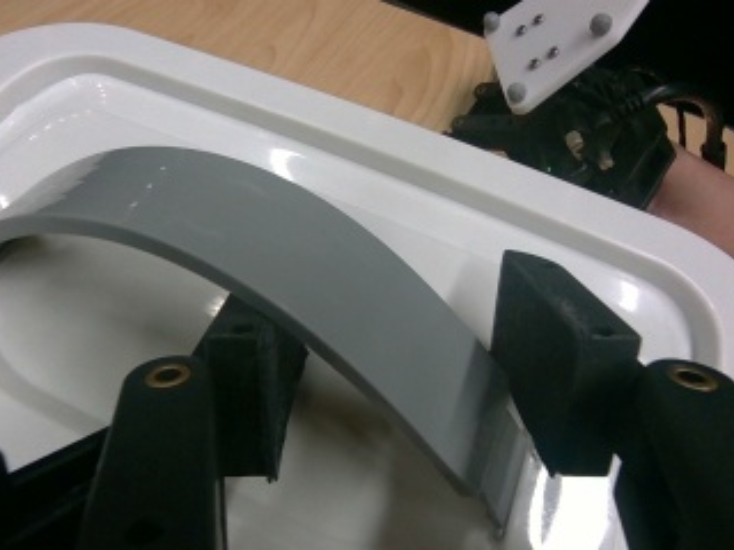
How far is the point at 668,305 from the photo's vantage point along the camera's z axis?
14.3 centimetres

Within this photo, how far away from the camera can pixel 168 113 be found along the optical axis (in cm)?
16.3

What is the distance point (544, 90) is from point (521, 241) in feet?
0.231

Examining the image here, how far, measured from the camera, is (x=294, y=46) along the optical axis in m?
0.379

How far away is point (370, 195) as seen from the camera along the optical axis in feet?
0.511

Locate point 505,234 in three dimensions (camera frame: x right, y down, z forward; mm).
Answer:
(42, -12, 152)

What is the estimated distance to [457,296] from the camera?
14.0 centimetres

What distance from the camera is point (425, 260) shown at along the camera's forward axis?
0.480 ft

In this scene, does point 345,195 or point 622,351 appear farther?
point 345,195

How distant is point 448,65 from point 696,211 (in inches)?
8.49

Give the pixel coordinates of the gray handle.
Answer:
[246,246]

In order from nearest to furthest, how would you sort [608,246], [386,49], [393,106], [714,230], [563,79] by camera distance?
[608,246]
[563,79]
[714,230]
[393,106]
[386,49]

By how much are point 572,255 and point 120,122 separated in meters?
0.150

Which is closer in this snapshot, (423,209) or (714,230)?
(423,209)

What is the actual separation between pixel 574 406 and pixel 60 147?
0.162 meters

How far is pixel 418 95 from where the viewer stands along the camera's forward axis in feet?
1.181

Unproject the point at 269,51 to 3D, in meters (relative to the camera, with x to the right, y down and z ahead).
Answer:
(-0.074, -0.170, 0.373)

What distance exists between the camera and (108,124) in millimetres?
160
